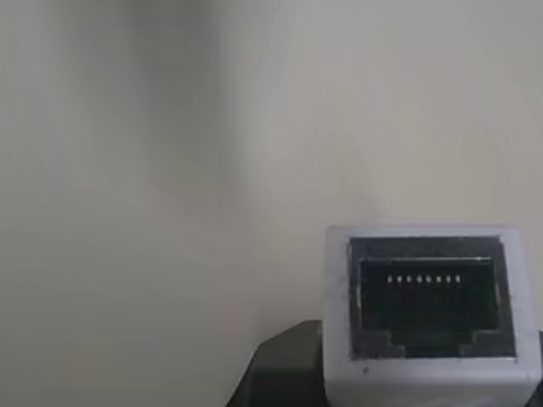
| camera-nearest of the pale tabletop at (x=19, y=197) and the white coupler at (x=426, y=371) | The white coupler |
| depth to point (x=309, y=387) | 7.3 cm |
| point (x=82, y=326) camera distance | 10.3 cm |
